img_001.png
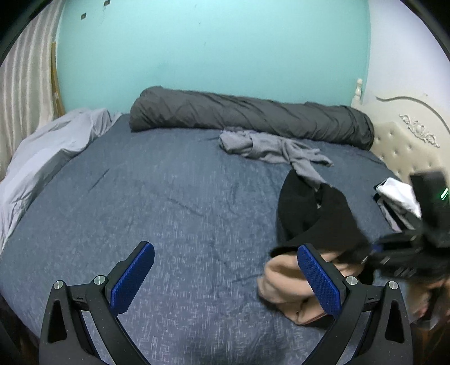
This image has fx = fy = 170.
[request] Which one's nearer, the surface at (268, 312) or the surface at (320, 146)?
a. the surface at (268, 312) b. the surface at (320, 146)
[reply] a. the surface at (268, 312)
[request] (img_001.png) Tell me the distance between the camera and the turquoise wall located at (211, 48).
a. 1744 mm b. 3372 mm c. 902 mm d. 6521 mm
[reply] c. 902 mm
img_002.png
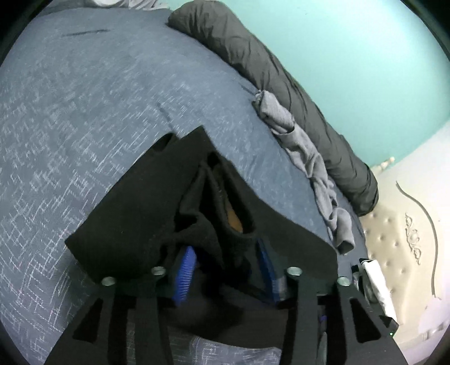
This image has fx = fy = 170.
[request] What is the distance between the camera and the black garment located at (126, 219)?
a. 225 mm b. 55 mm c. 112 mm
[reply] c. 112 mm
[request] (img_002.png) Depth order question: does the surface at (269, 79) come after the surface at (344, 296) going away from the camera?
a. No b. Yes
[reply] b. Yes
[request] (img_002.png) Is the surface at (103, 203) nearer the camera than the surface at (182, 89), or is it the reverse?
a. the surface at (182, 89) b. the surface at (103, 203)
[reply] b. the surface at (103, 203)
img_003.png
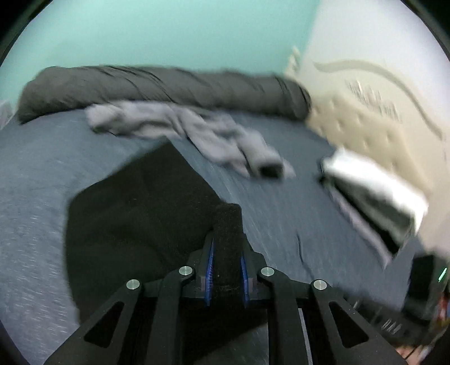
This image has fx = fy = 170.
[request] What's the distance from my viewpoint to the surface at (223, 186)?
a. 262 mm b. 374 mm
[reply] b. 374 mm
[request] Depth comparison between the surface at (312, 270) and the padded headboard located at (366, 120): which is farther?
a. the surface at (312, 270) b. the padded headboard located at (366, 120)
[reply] b. the padded headboard located at (366, 120)
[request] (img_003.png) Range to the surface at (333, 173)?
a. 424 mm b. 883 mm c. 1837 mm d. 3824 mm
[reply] a. 424 mm
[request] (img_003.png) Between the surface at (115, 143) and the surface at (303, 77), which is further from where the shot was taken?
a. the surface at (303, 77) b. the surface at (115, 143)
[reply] a. the surface at (303, 77)
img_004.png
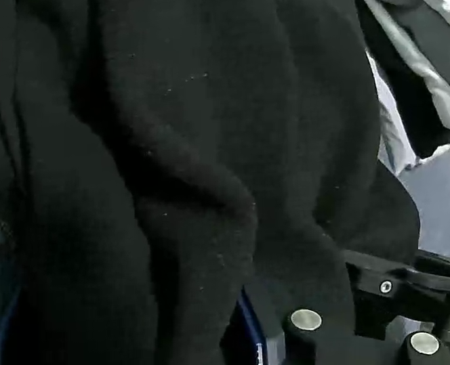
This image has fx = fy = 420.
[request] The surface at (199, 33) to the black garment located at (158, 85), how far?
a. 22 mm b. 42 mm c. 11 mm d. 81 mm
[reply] a. 22 mm
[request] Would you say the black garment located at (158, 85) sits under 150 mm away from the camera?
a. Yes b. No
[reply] a. Yes
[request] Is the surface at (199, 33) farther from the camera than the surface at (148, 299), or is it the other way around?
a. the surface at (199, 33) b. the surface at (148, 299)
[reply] a. the surface at (199, 33)
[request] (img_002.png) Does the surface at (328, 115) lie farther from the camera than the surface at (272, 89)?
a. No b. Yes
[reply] b. Yes
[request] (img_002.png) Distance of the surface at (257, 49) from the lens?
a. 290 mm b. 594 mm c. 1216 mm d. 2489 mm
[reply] b. 594 mm
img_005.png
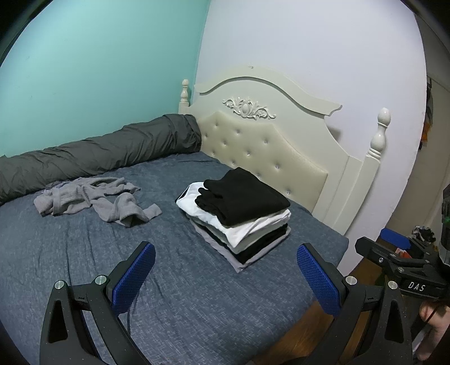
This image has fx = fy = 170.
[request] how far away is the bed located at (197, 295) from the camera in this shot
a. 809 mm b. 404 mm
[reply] b. 404 mm
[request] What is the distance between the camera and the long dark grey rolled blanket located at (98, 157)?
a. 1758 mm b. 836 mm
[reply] b. 836 mm
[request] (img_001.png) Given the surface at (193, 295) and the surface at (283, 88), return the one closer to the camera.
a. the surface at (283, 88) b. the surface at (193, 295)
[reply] b. the surface at (193, 295)
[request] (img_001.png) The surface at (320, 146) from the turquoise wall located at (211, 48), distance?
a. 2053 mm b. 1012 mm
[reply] b. 1012 mm
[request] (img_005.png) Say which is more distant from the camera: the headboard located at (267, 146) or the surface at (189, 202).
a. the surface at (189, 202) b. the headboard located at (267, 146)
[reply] b. the headboard located at (267, 146)
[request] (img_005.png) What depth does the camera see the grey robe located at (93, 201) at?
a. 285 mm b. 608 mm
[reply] b. 608 mm
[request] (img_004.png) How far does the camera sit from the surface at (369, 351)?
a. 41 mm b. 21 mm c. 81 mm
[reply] c. 81 mm
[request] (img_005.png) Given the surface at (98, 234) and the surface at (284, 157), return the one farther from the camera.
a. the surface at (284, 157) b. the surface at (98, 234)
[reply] a. the surface at (284, 157)
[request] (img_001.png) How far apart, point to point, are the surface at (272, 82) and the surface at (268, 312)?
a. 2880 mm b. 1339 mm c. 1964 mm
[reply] b. 1339 mm
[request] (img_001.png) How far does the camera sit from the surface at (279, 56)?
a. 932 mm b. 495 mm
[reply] a. 932 mm
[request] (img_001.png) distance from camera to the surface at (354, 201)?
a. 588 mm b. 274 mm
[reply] a. 588 mm
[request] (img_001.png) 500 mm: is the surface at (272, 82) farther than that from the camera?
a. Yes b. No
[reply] a. Yes
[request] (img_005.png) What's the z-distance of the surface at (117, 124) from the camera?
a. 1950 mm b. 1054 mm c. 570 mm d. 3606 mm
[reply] b. 1054 mm
